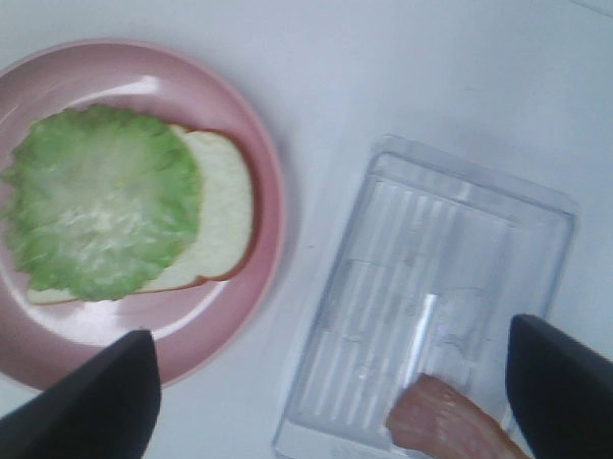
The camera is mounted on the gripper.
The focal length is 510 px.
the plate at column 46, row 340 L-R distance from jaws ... Left by 167 mm
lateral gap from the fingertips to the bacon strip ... Right by 73 mm
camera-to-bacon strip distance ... 334 mm
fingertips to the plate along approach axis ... 170 mm
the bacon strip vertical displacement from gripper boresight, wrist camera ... Down by 166 mm
